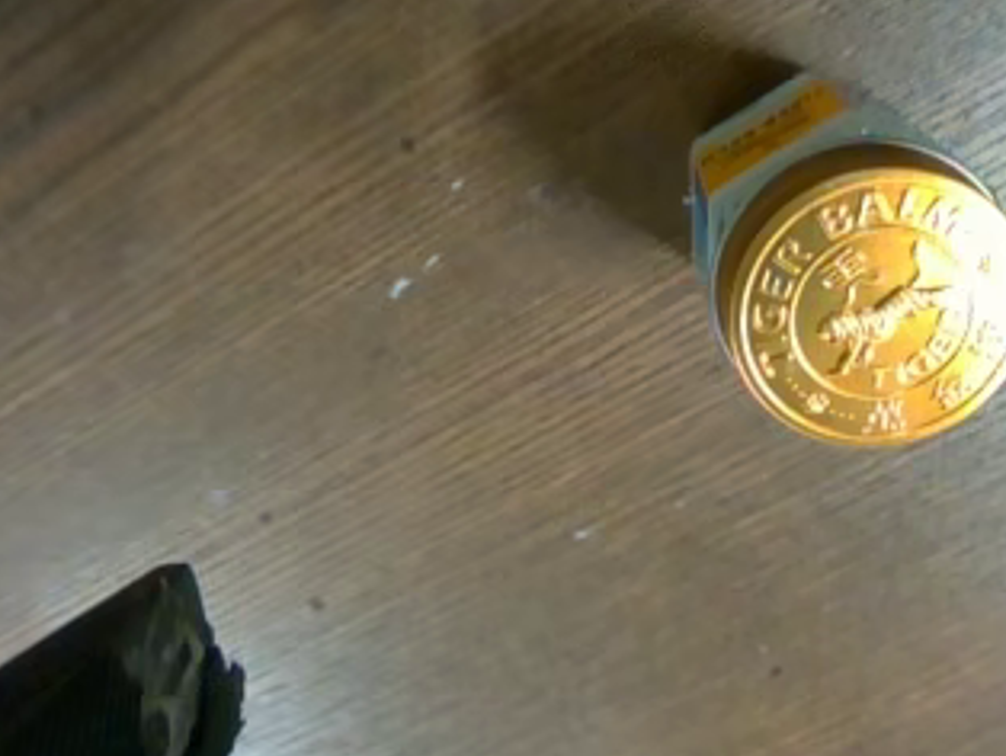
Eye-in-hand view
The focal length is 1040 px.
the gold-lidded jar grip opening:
3.7 cm
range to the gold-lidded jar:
12.7 cm
